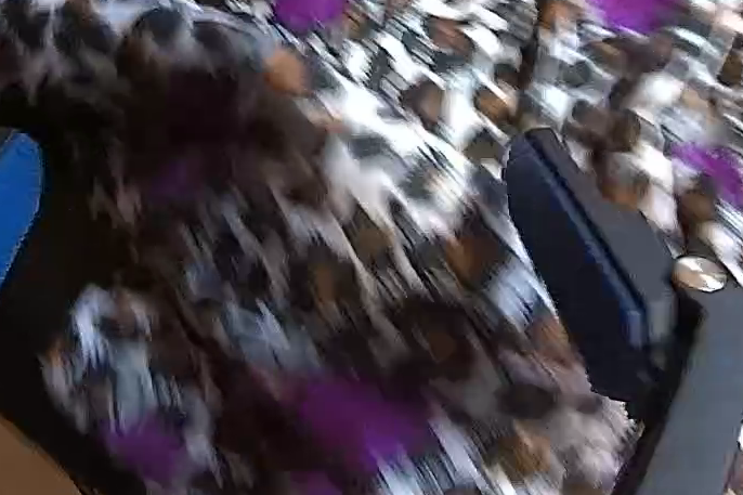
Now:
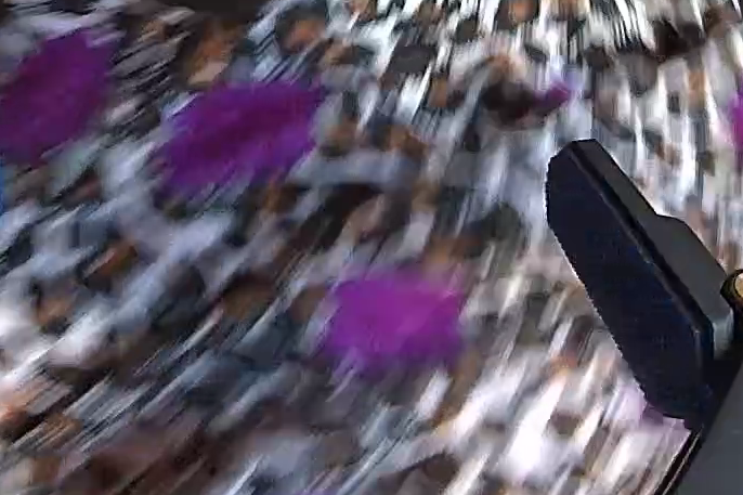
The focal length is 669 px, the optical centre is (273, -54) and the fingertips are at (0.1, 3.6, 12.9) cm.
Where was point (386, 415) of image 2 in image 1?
[685, 34]
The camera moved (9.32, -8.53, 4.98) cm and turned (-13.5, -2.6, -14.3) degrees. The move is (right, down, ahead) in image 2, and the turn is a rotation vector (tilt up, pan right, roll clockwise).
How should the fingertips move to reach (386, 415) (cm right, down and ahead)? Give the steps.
In image 1: (685, 34)
Lens distortion: too large to triangulate
Depth ~ 10.5 cm
Right of the camera ~ 2.2 cm
Down from the camera ~ 9.1 cm
From the fingertips = (right, down, depth) - fingertips = (2.2, 9.1, 10.5) - (0.1, 3.6, 12.9) = (2.1, 5.5, -2.4) cm
Would the fingertips close on that exact spot? no
